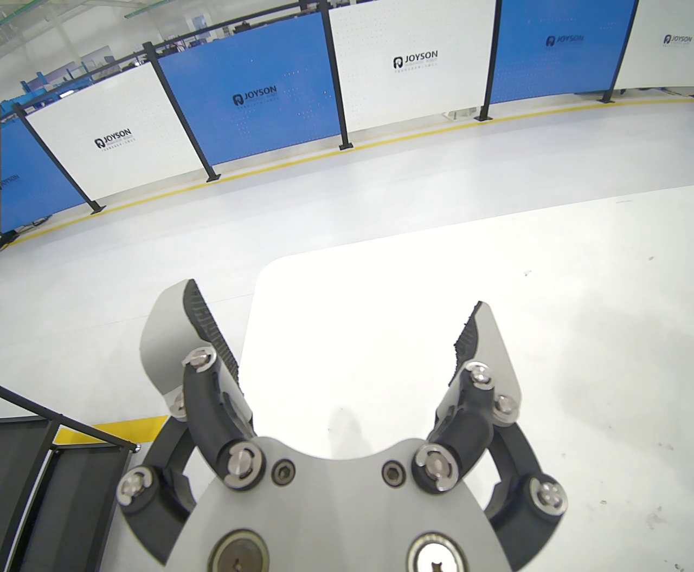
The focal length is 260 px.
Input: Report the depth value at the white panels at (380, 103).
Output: Roughly 235.1 cm.
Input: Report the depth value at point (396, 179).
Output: Roughly 194.0 cm.
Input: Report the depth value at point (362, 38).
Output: Roughly 200.9 cm.
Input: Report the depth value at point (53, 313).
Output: Roughly 153.8 cm.
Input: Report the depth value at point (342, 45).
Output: Roughly 202.6 cm.
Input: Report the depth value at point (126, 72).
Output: Roughly 190.1 cm.
